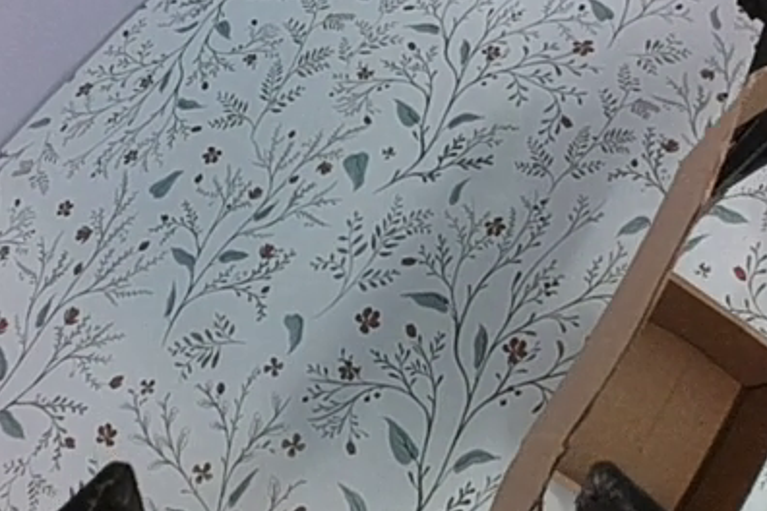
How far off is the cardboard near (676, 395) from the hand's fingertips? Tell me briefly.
12.2 inches, roughly.

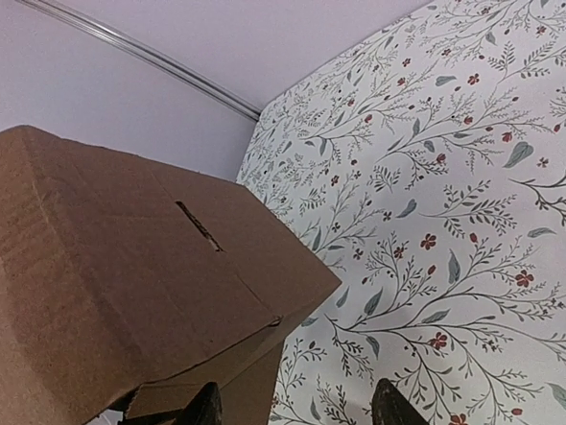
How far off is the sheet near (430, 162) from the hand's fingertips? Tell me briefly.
12.0 inches, roughly.

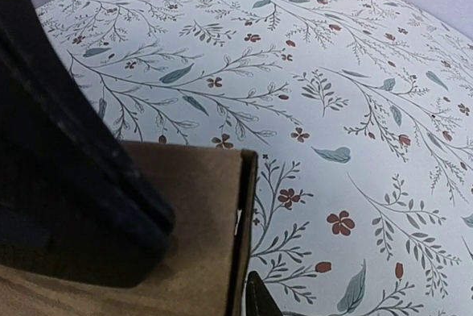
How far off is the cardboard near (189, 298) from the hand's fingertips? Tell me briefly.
2.0 inches, roughly.

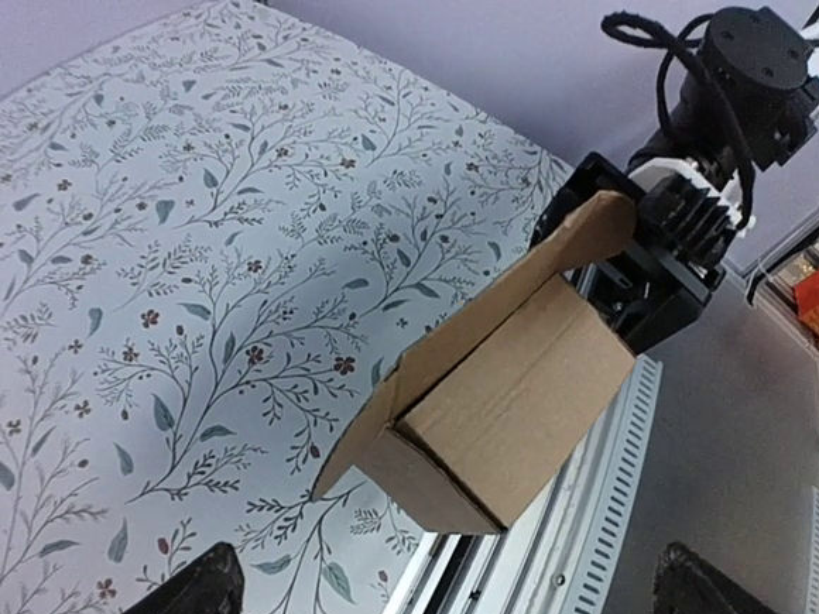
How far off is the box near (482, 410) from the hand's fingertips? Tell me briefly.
3.6 inches, roughly.

